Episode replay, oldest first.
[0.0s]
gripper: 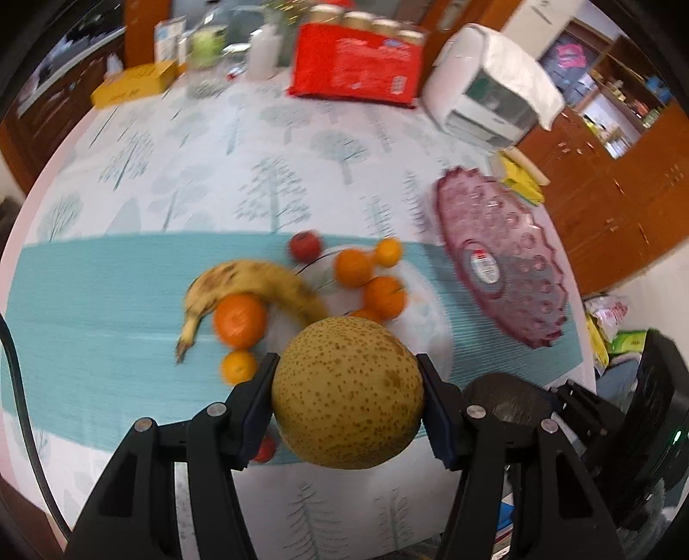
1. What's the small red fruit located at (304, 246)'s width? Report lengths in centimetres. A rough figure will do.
The real width of the small red fruit located at (304, 246) is roughly 3 centimeters.
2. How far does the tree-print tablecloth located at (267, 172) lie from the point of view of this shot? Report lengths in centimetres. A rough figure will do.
The z-distance from the camera to the tree-print tablecloth located at (267, 172) is 30 centimeters.
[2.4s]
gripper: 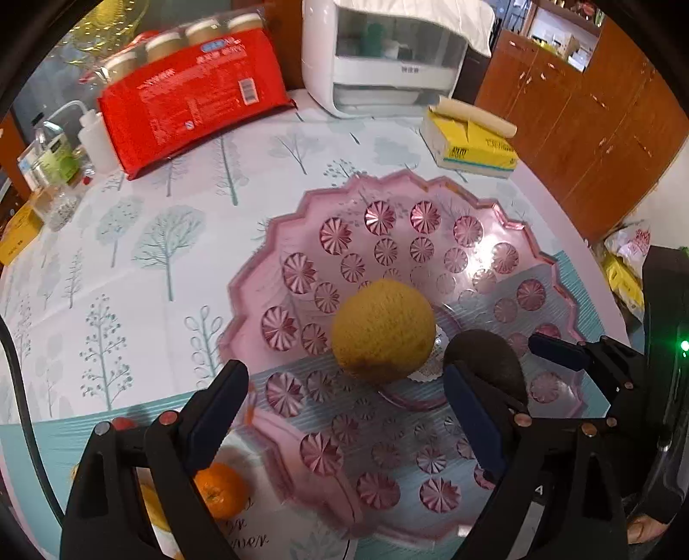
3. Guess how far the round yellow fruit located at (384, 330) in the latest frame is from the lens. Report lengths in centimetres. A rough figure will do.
The image puts the round yellow fruit located at (384, 330) in the latest frame at a depth of 14 centimeters.
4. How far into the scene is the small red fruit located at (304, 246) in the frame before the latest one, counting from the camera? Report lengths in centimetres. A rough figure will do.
The estimated depth of the small red fruit located at (304, 246) in the frame before the latest one from the camera is 25 centimeters.
